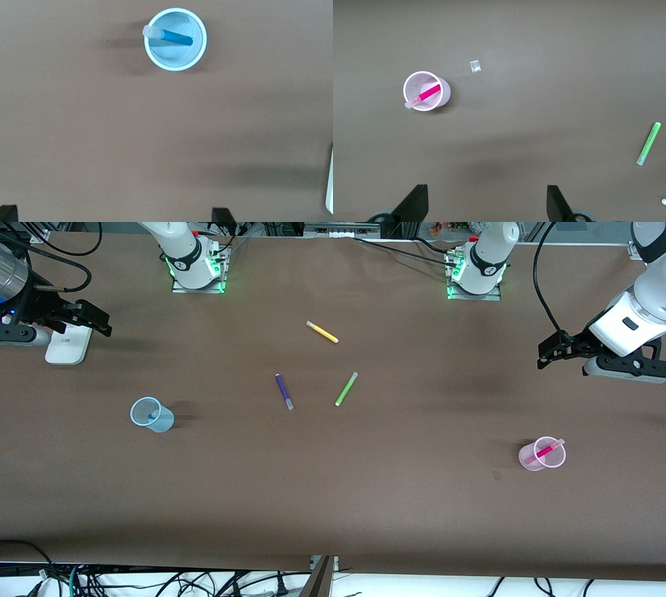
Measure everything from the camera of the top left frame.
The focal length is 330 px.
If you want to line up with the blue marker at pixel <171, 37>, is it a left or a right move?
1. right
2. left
1. right

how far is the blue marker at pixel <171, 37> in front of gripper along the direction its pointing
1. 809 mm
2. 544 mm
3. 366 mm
3. 366 mm

